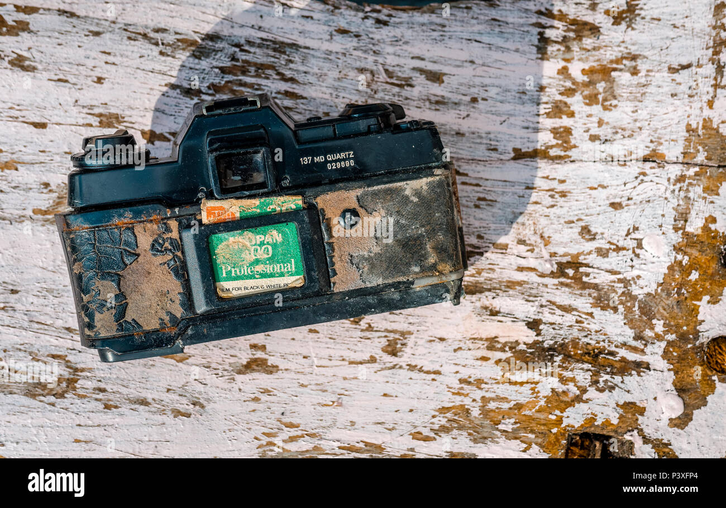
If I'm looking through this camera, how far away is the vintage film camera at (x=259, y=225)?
0.201 m.
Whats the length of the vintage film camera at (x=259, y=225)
0.140 m.
